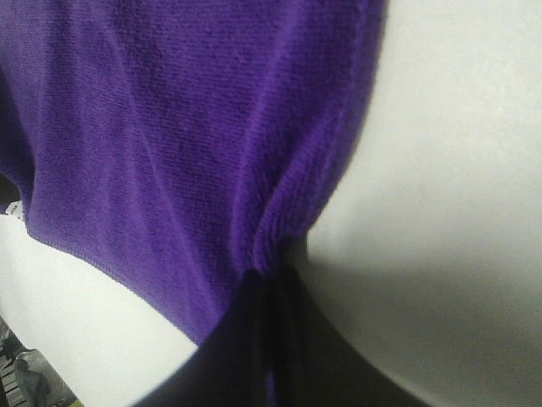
From the camera, how far is the point at (451, 216)? Answer: I'd say 7.6 centimeters.
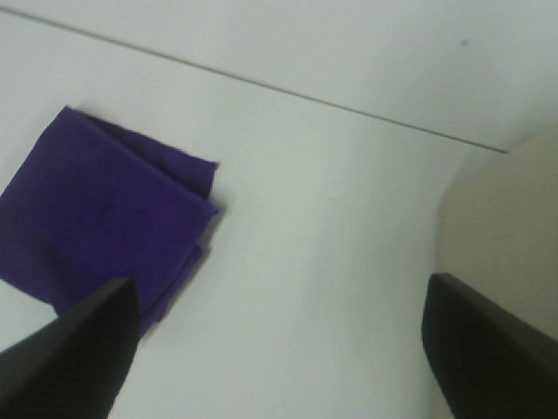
From the camera, how far is the point at (129, 184)? Answer: I'd say 36.8 centimeters.
